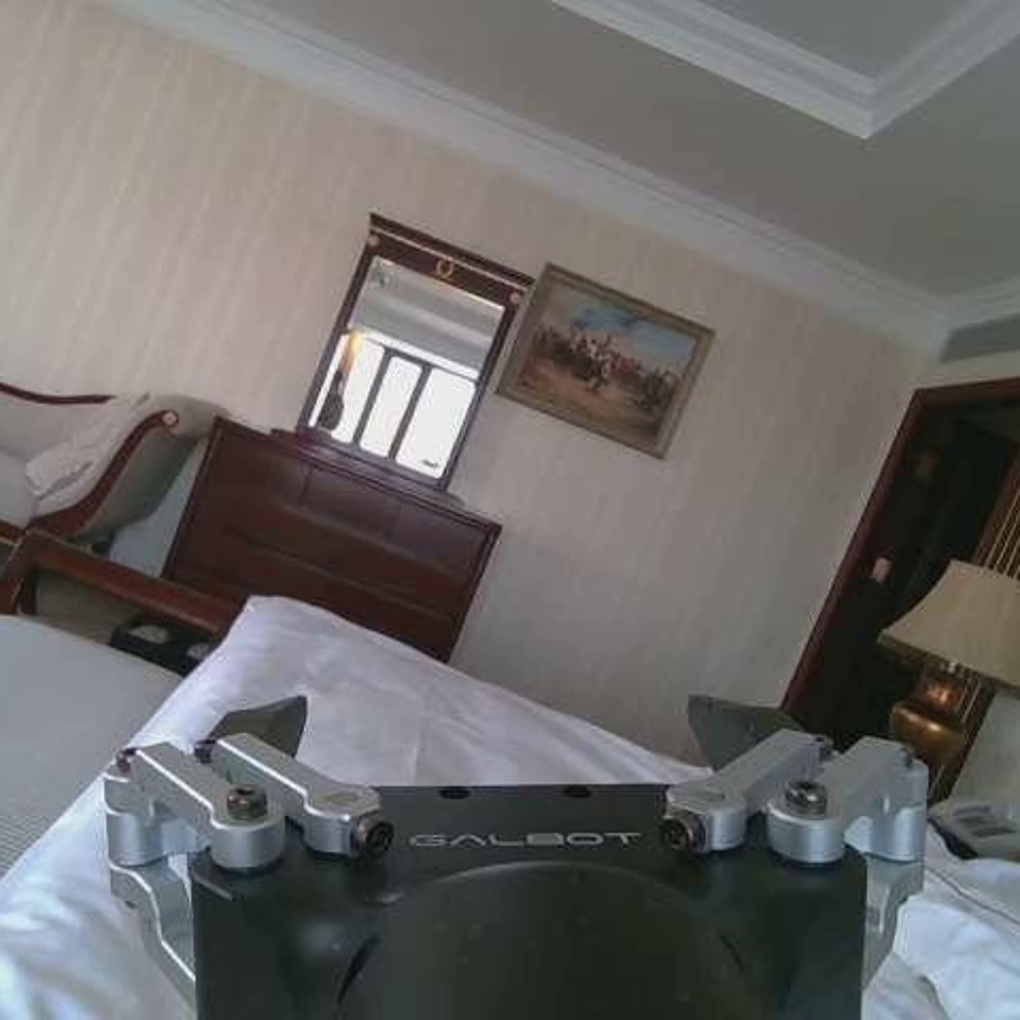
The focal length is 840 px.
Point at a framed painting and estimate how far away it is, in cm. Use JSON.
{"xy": [608, 362], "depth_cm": 368.8}
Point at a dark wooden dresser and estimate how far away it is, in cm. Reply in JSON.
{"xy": [292, 519], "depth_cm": 321.6}
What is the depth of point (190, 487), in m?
3.514
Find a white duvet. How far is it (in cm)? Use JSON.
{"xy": [999, 940], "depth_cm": 103.7}
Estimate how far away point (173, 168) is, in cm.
352.8
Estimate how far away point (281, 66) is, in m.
3.504
